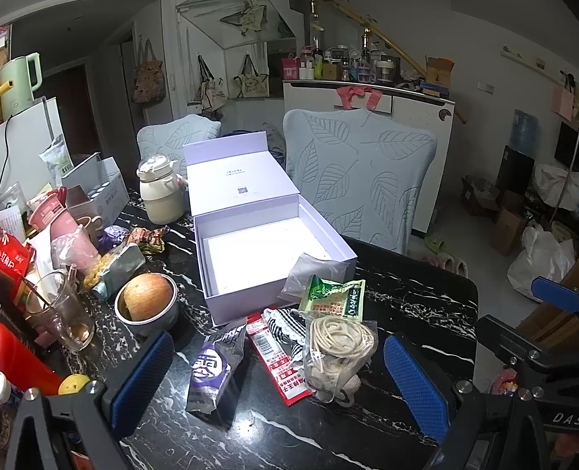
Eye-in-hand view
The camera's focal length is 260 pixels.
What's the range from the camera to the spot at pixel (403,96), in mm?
1302

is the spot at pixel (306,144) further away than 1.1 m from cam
no

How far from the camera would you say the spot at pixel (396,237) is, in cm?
66.9

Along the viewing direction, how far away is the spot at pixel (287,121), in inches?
28.2

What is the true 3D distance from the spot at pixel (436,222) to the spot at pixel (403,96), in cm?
108.2

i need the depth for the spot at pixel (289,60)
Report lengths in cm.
154.7

